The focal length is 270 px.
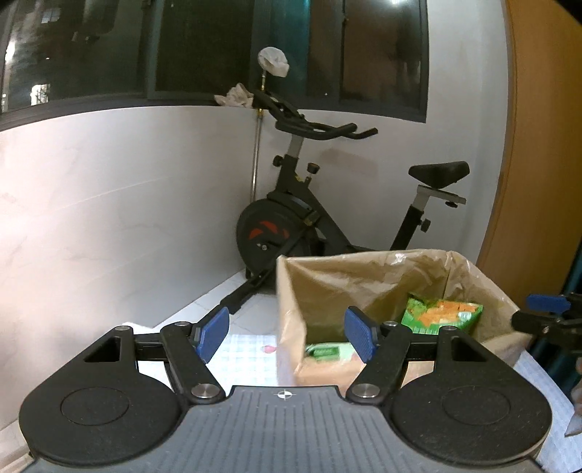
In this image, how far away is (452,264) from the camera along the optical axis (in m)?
0.359

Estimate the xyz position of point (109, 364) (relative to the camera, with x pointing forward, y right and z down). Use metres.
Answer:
(0.062, -0.051, 0.035)

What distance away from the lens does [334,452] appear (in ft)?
0.132

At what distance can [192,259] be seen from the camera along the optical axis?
126.8cm

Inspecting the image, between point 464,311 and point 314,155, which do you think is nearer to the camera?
point 464,311

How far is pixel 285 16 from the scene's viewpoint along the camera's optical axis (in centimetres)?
129.7

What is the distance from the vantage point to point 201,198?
1.231m

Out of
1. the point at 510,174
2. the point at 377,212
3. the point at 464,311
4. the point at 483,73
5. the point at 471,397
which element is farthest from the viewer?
the point at 377,212

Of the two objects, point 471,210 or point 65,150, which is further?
point 471,210

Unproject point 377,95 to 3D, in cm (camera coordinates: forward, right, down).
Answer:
(116.4, 45.4, -74.0)

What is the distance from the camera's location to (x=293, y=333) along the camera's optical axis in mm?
207

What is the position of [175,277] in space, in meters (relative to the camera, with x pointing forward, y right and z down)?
(1.199, -0.514, 0.159)

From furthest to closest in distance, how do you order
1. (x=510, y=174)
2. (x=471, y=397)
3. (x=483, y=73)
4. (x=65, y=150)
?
(x=483, y=73), (x=65, y=150), (x=510, y=174), (x=471, y=397)

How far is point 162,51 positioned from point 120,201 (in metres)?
0.712

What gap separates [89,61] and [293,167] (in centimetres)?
100.7

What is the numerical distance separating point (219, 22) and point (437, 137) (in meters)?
1.278

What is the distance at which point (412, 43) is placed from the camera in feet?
3.067

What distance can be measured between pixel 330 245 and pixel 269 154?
66.4cm

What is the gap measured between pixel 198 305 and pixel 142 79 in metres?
1.142

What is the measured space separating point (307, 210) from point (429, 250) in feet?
2.697

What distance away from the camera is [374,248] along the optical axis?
1339mm

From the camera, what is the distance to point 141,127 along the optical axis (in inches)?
34.09

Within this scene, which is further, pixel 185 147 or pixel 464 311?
pixel 185 147
